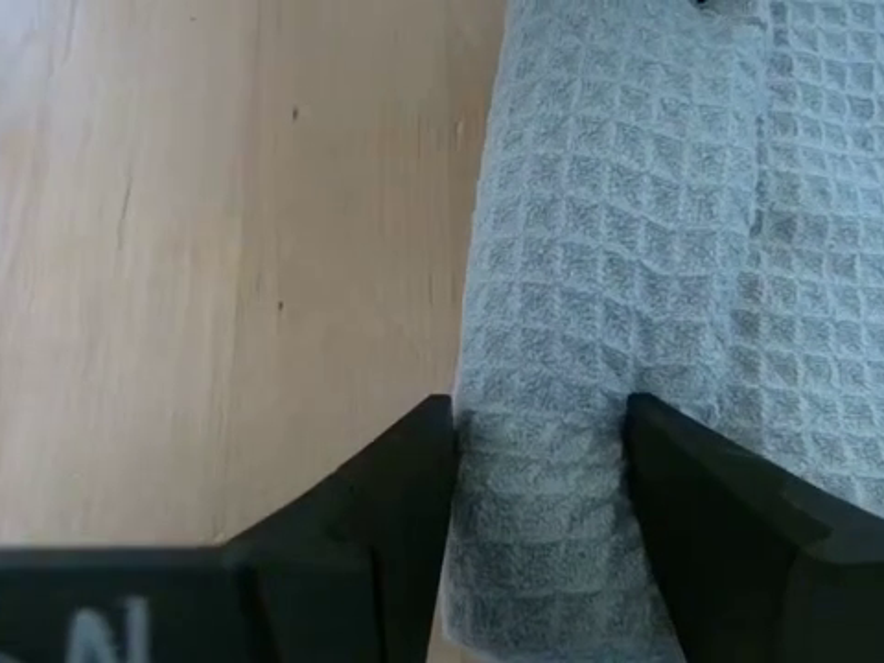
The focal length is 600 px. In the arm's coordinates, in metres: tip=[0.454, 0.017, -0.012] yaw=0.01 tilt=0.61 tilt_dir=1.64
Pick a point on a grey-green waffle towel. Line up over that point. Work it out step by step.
Grey-green waffle towel: at (706, 267)
Spot straight below the gripper: (546, 433)
Error right in the image ≈ 0.032 m
Error up in the image ≈ 0.032 m
Image right, in the arm's axes = (cos(yaw), sin(yaw)) = (cos(0.01), sin(0.01)) = (1.000, 0.010)
Image up, in the arm's axes = (-sin(yaw), cos(yaw)) = (-0.010, 1.000)
Move = error right × image right + error up × image up = 0.032 × (1.000, 0.010) + 0.032 × (-0.010, 1.000) = (0.032, 0.032) m
Target = tip + move = (0.454, 0.017) + (0.032, 0.032) = (0.486, 0.049) m
Distance to move = √(0.032² + 0.032²) = 0.045 m
Lined up before the move (within 0.02 m)? 0.045 ≥ 0.02, so no
